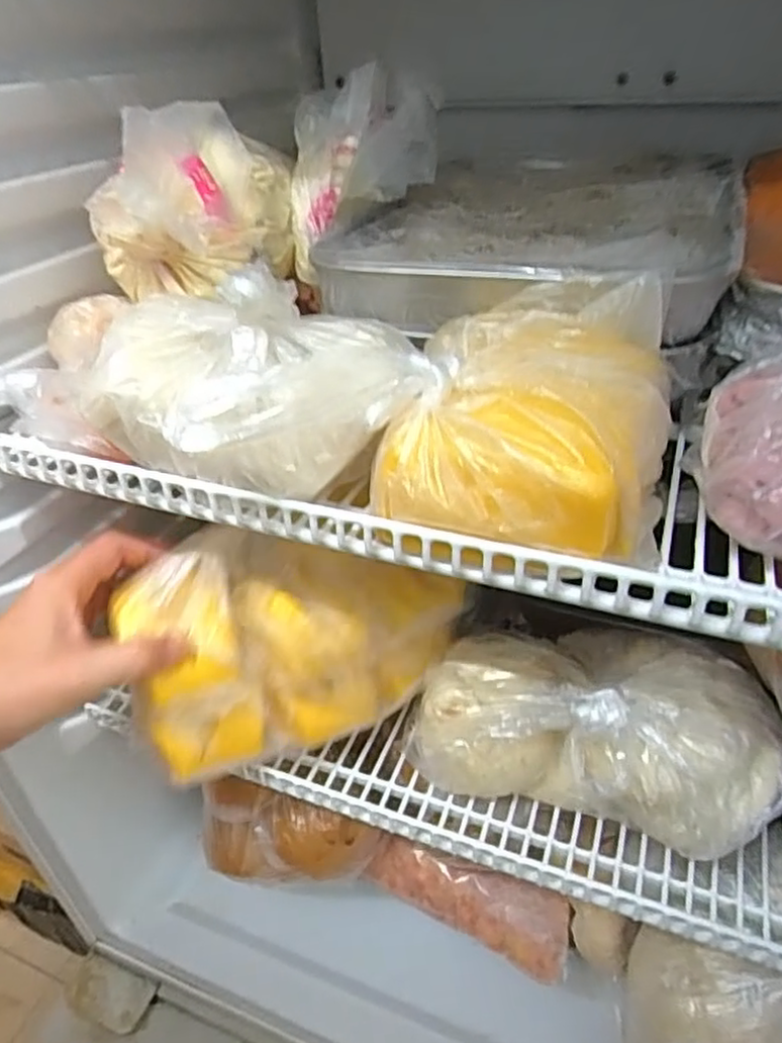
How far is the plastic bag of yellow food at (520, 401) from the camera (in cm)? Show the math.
Edge pixels: (381, 437), (669, 437)
True span: about 10.8 cm
Apparent span = 669 - 381 = 288 px
Focal length: about 690 px
Distance = focal length * true span / apparent span = 690 * 10.8 / 288 = 25.9 cm
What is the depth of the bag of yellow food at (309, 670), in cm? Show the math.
Edge pixels: (108, 610), (462, 610)
True span: about 20.1 cm
Apparent span = 462 - 108 = 354 px
Distance = focal length * true span / apparent span = 690 * 20.1 / 354 = 39.2 cm
